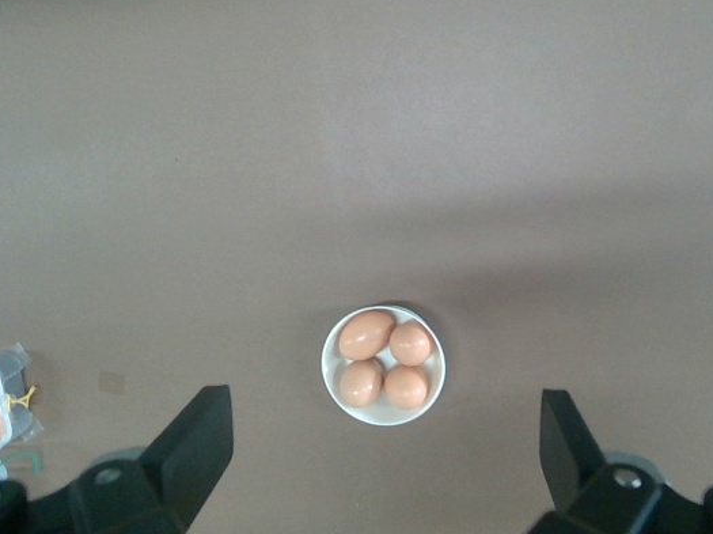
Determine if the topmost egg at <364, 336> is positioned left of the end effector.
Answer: yes
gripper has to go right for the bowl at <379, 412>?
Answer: no
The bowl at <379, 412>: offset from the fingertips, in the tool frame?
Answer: left 3.3 cm, down 17.8 cm and forward 33.3 cm
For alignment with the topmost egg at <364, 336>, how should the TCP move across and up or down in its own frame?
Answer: left 4.6 cm and down 10.2 cm
